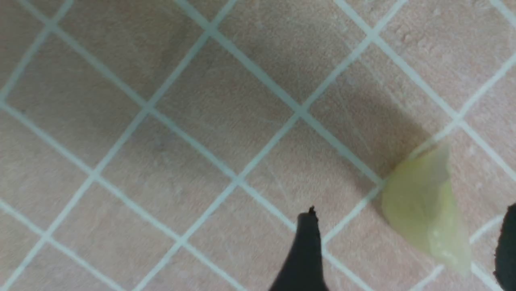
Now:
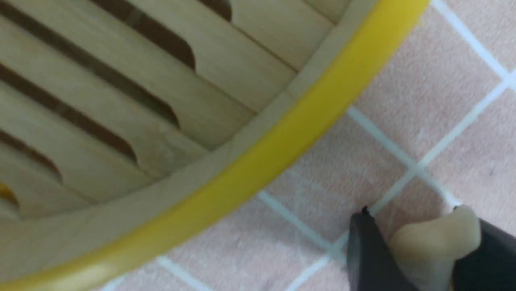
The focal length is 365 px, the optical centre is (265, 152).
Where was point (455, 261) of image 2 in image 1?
on the gripper
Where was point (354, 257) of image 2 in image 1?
on the gripper
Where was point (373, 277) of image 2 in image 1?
on the gripper
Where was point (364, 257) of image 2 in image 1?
on the gripper
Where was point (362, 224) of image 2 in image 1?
on the gripper
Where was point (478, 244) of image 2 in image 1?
on the gripper
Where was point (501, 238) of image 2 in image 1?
on the gripper
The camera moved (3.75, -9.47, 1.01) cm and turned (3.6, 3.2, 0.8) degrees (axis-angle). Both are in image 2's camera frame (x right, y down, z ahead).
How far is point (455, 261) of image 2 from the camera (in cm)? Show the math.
In image 1: it moves with the camera, so can't triangulate
Depth by eye ~ 10.0 cm
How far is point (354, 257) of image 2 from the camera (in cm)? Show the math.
In image 1: it moves with the camera, so can't triangulate
Depth by eye ~ 9.4 cm
